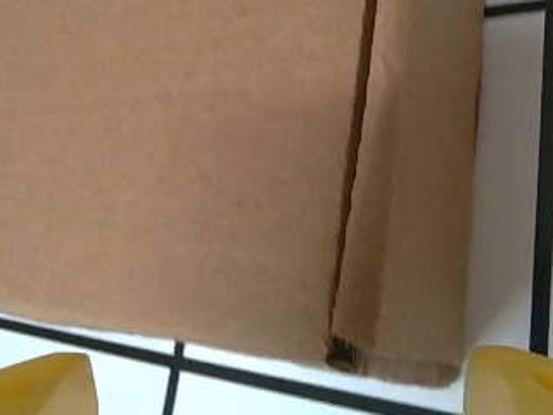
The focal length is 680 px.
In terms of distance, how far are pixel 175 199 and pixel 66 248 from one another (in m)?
0.034

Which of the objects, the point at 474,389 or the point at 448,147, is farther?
the point at 448,147

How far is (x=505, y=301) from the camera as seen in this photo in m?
0.155

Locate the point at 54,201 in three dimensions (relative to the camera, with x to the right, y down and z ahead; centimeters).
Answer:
(-5.5, -0.2, 16.8)

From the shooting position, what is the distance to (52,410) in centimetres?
8.1

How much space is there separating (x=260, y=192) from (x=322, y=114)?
0.019 meters

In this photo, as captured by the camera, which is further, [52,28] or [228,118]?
[52,28]

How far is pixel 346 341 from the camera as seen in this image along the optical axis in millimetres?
120

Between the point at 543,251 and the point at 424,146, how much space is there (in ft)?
0.128

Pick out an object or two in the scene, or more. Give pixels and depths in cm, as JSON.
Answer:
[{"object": "box", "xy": [109, 59], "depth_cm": 16.9}]

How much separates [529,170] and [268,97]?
65 millimetres

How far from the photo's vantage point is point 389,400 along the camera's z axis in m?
0.165

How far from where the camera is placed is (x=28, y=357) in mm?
239

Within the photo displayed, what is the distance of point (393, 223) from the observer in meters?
0.126

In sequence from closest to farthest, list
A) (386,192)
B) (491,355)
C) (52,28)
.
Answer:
(491,355), (386,192), (52,28)

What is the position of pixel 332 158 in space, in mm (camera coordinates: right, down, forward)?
(10, -9, 127)

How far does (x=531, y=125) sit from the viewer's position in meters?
0.160

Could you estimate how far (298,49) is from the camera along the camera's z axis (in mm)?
137
